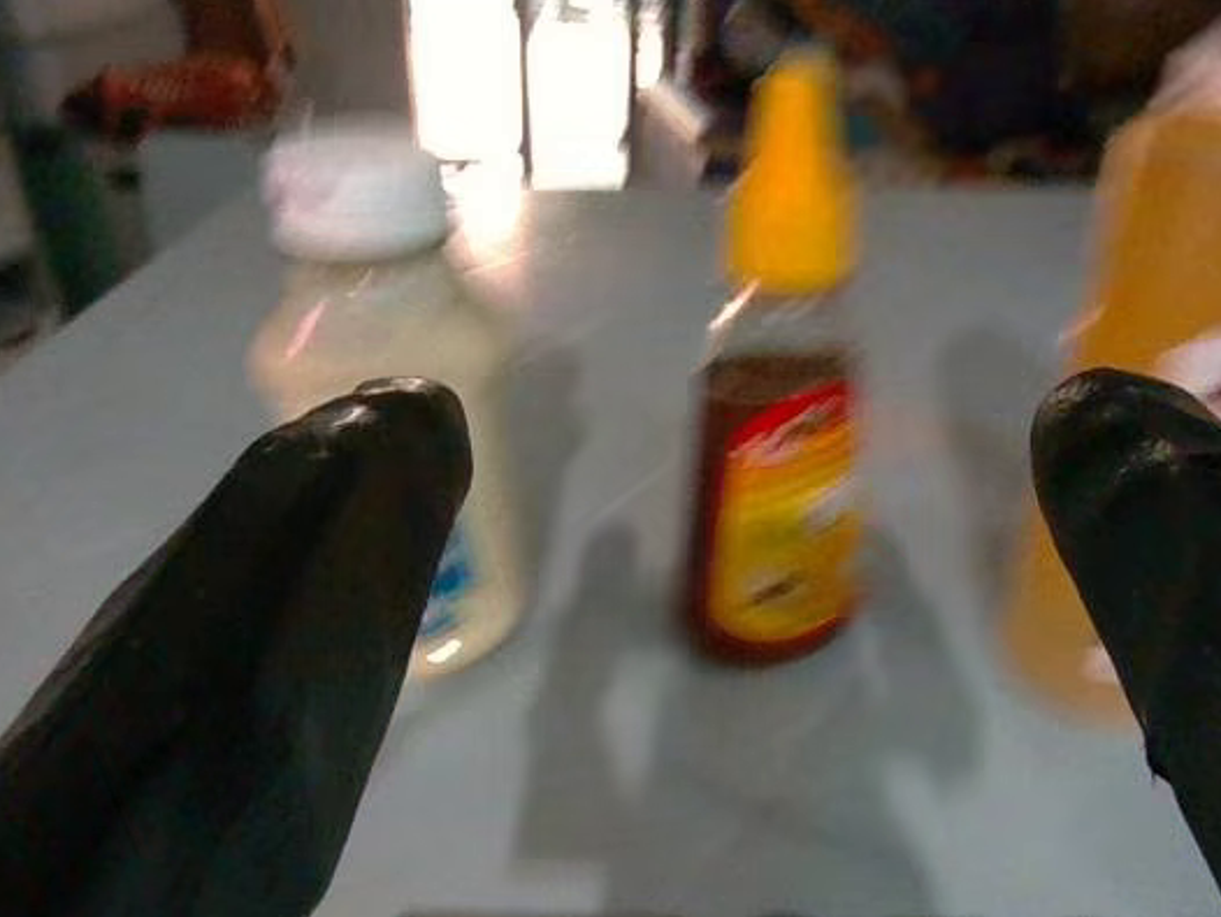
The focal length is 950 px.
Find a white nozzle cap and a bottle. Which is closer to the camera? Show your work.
White nozzle cap: at (349, 191), depth ≈ 20.0 cm
Bottle: at (771, 539), depth ≈ 24.6 cm
Depths: 20.0 < 24.6
Closer to the camera: white nozzle cap
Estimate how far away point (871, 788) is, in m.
0.234
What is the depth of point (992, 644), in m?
0.281
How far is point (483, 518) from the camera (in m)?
0.243
